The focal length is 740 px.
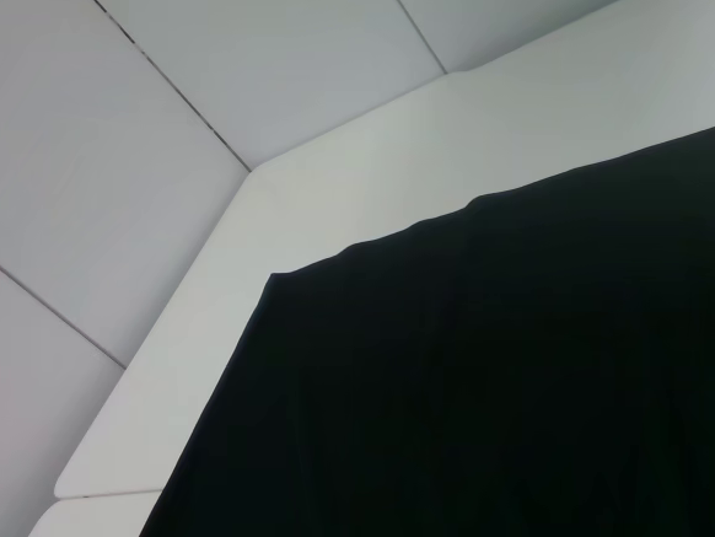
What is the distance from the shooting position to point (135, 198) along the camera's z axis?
42.00 inches

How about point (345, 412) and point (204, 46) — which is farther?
point (204, 46)

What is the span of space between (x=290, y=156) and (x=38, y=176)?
36.0 centimetres

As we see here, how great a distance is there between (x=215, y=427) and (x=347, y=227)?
0.268 m

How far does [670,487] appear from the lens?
38.1cm

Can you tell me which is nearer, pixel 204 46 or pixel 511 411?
pixel 511 411

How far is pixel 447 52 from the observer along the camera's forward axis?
92.0cm

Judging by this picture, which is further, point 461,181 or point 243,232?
point 243,232

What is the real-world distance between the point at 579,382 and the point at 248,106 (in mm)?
780

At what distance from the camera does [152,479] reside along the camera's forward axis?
73.9 centimetres

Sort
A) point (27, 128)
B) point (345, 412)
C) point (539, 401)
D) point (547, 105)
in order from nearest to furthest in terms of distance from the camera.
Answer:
1. point (539, 401)
2. point (345, 412)
3. point (547, 105)
4. point (27, 128)

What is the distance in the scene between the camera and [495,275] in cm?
59.7

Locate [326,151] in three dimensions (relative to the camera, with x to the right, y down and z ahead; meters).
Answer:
(-0.045, -0.167, 1.063)

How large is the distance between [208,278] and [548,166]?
20.89 inches

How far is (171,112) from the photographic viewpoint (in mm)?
1122

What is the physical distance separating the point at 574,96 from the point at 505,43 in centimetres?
19.4

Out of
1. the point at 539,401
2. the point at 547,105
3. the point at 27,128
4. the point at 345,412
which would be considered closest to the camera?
the point at 539,401

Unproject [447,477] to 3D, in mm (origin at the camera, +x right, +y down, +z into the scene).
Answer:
(59, 135, 482)

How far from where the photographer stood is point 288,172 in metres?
1.108

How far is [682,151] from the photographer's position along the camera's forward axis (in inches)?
21.91

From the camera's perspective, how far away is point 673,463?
389 millimetres

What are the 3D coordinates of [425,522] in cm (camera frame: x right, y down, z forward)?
(4.3, 16.0, 46.8)

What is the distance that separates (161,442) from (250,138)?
54.9cm
